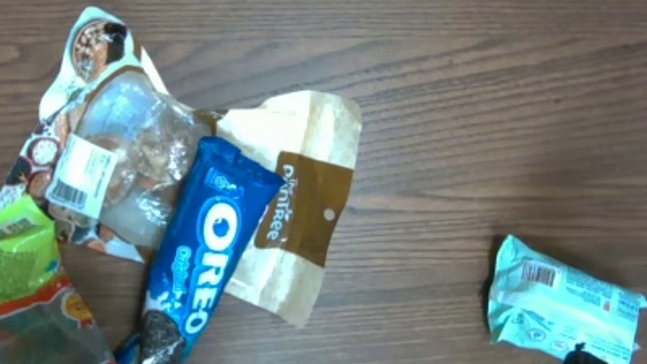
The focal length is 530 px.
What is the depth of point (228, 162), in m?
0.318
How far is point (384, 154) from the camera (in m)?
0.406
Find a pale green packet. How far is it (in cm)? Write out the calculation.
Position in the image: (555, 309)
Opposite edges: (491, 286), (637, 322)
Apparent span = sqrt((637 - 491)^2 + (322 - 286)^2) = 150 px
True span ≈ 11.2 cm
Depth = focal length * true span / apparent span = 530 * 11.2 / 150 = 39.6 cm
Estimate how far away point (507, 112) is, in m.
0.423
